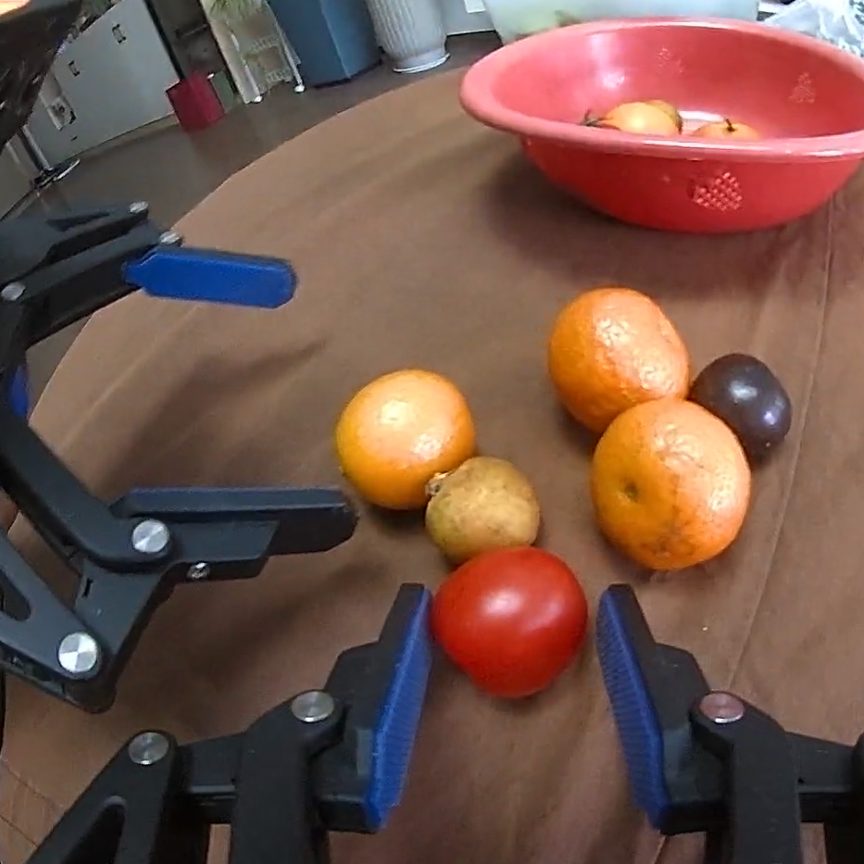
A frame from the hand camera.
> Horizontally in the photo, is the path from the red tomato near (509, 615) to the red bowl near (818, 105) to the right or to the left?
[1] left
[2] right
2
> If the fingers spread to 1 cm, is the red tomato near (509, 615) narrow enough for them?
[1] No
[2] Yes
1
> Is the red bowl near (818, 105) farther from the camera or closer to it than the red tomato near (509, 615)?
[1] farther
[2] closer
1
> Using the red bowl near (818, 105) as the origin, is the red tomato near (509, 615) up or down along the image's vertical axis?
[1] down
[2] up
1
